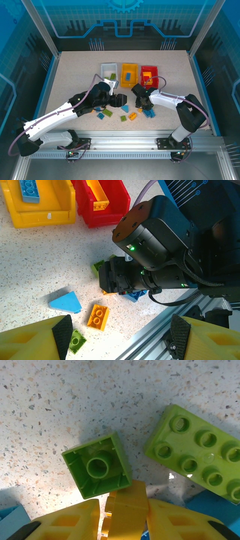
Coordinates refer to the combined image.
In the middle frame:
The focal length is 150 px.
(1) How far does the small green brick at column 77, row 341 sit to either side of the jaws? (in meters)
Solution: 0.084 m to the left
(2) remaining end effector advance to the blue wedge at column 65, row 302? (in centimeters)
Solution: 14.5 cm
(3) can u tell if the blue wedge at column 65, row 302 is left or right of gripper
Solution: Left
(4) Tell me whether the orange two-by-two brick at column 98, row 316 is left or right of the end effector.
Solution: Left
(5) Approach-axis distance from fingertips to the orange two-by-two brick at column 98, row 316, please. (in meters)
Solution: 0.161 m
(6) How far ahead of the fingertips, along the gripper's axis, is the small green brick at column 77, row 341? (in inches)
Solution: 4.4 in
